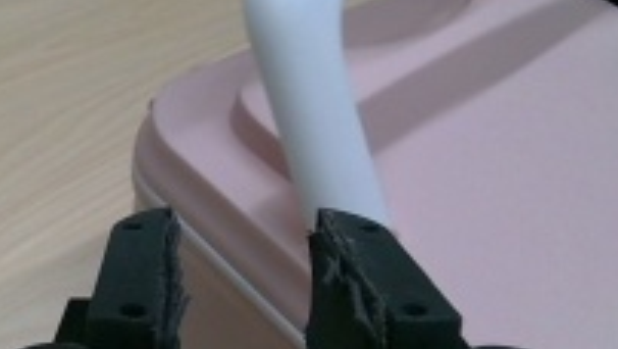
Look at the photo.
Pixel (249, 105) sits 187 mm from the camera.
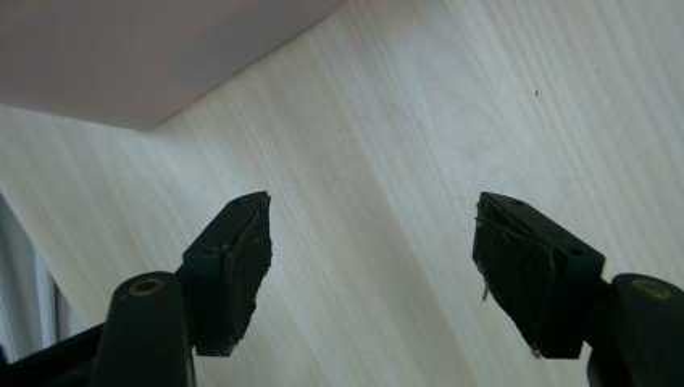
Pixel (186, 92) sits 175 mm from the camera.
